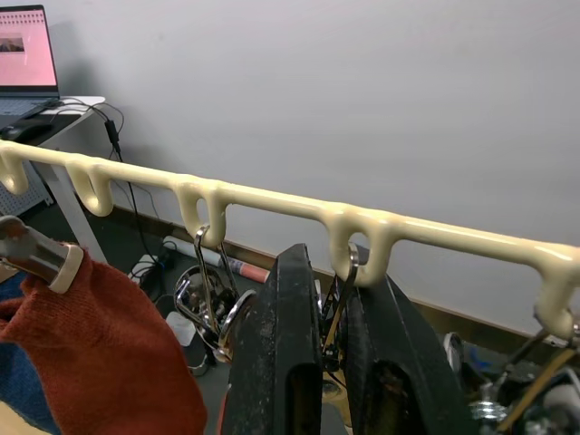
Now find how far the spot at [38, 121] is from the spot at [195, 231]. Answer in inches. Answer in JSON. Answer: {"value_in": 38.9}
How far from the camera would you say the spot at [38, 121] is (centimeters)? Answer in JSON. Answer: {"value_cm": 85.1}
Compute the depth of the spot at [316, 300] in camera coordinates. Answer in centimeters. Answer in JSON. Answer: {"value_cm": 7.1}
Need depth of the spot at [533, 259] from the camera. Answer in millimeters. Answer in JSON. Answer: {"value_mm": 67}
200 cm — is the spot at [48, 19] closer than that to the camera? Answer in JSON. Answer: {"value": true}
